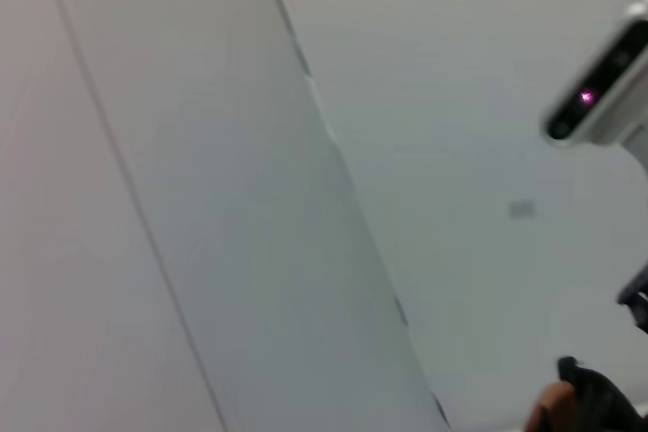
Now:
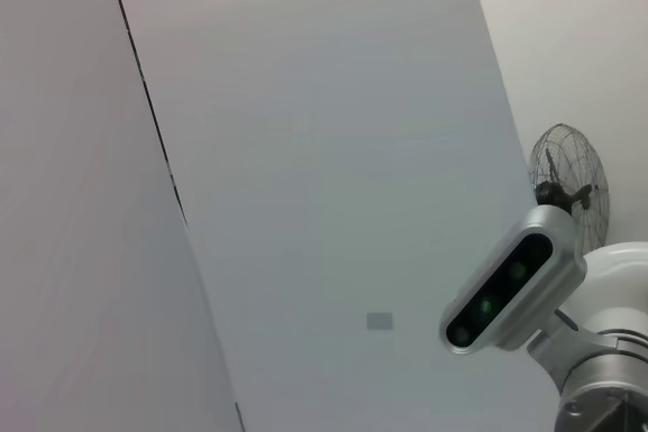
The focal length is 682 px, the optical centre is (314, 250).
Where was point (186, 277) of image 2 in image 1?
[340, 190]
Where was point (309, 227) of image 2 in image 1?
[445, 130]
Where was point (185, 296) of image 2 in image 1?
[340, 206]
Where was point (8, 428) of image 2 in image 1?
[212, 298]
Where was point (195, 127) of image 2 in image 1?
[334, 55]
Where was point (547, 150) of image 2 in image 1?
out of view
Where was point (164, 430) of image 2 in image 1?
[333, 313]
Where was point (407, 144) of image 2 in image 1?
[531, 35]
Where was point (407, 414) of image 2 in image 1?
[555, 293]
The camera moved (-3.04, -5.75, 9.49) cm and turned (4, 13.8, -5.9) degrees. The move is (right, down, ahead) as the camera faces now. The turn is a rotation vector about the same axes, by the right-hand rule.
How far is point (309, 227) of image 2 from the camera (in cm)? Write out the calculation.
Match in image 1: (445, 130)
Lens distortion: small
Without the rotation = (445, 130) rotated by (-4, -13.8, 5.9) degrees = (288, 186)
Shift in y = 186 − 227 = -41 px
Pixels from centre = 186 − 250 = -64 px
Depth = (focal length × move down − pixels from centre × move ahead) / shift = (682 × (-5.75) − (-64) × 9.49) / (-41) = (-3921.5 − (-607.36)) / (-41) = -3314.14 / (-41) = 80.8 cm
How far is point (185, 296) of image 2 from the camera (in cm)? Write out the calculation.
Match in image 1: (340, 206)
Lens distortion: small
Without the rotation = (340, 206) rotated by (-4, -13.8, 5.9) degrees = (176, 248)
Shift in y = 248 − 296 = -48 px
Pixels from centre = 248 − 250 = -2 px
Depth = (focal length × move down − pixels from centre × move ahead) / shift = (682 × (-5.75) − (-2) × 9.49) / (-48) = (-3921.5 − (-18.98)) / (-48) = -3902.52 / (-48) = 81.3 cm
